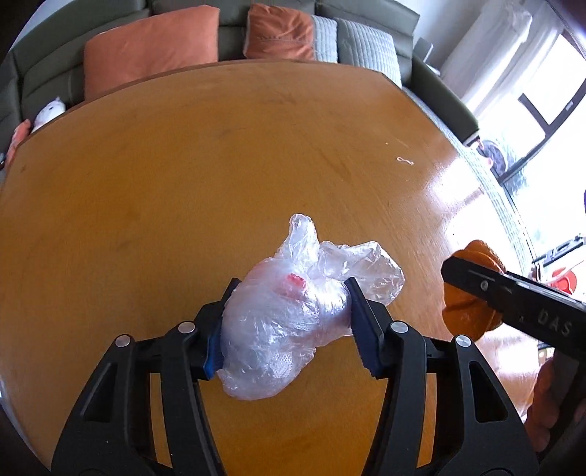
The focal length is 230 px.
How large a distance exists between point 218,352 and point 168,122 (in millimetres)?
230

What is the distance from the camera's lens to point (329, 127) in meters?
0.24

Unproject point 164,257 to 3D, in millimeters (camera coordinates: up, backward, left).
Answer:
(-16, -143, 93)

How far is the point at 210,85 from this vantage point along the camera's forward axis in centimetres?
23.3

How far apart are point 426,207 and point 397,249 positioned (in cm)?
8.5

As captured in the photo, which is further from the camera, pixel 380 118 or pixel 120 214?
pixel 380 118

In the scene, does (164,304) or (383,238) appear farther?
(383,238)

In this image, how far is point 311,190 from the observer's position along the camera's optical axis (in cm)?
19.7

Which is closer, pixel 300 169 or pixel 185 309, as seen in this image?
pixel 185 309

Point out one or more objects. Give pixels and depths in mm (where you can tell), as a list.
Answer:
- big brown bench [183,183]: 170 mm
- crumpled clear plastic bag [293,315]

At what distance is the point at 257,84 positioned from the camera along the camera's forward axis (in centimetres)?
25.3

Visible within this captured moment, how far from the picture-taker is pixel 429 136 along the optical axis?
319 millimetres

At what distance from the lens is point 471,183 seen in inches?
11.85

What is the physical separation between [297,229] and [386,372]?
7.2 cm

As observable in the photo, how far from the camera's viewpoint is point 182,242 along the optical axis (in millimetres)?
151

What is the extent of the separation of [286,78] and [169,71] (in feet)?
0.60

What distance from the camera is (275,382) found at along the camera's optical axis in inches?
2.96

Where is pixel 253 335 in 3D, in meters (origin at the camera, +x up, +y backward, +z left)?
(-0.036, -0.076, 0.015)
